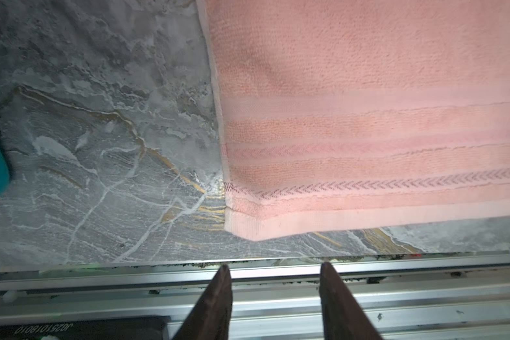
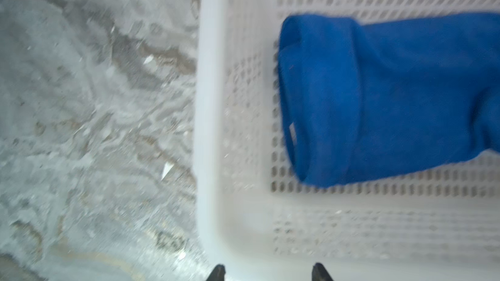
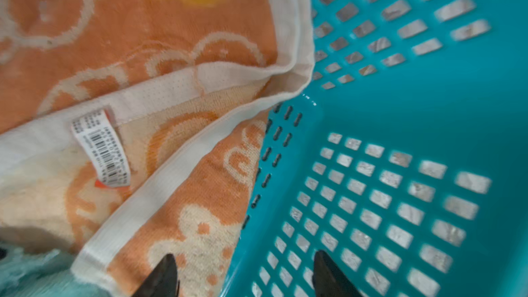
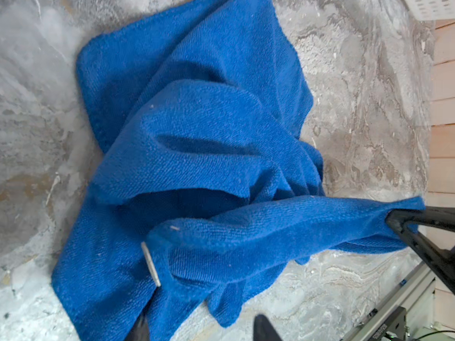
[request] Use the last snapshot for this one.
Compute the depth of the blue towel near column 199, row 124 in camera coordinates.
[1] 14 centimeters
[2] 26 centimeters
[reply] 1
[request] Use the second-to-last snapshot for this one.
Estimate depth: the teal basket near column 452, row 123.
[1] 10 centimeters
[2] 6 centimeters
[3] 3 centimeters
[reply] 1
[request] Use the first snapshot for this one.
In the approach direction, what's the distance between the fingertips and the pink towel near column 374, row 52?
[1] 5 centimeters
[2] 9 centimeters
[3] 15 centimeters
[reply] 2
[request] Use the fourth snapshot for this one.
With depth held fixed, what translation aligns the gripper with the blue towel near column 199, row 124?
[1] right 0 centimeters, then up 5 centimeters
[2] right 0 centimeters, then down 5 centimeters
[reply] 1
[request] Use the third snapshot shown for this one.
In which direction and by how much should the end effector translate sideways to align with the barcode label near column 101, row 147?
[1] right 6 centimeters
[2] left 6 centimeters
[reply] 2
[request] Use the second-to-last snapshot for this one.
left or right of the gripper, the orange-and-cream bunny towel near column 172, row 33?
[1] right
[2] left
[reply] 2
